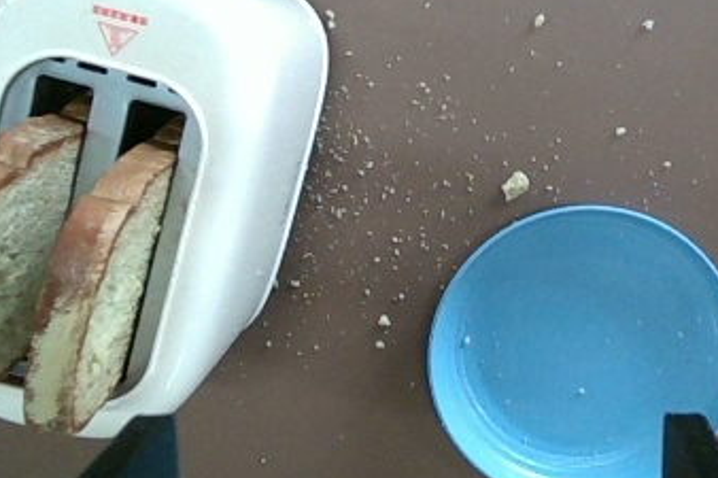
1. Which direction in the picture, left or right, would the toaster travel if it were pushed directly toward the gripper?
right
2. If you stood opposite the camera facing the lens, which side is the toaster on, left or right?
right
